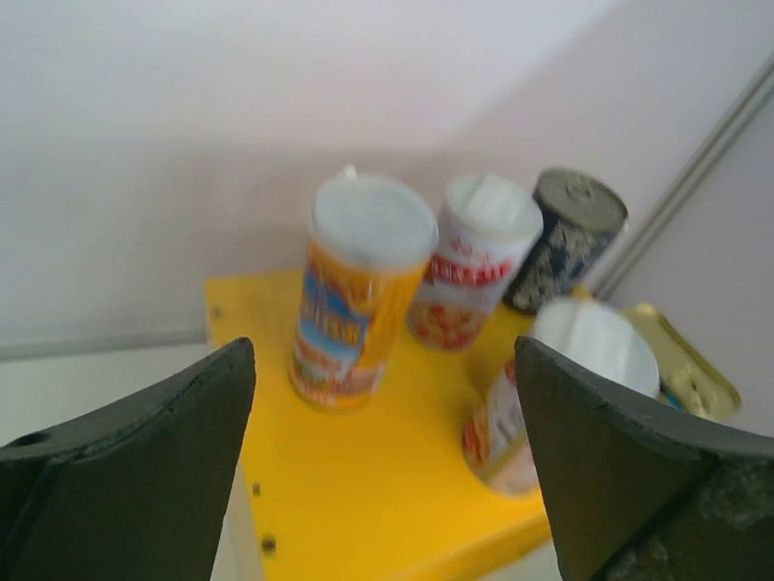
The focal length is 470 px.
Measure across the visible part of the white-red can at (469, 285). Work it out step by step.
Physical size ≈ 13.2 cm
Endpoints: (450, 348), (504, 179)
Apparent size = √((504 − 450)² + (348 − 179)²) = 177 px
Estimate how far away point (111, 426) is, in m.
0.082
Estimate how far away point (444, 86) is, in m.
0.558
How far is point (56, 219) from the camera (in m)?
0.545
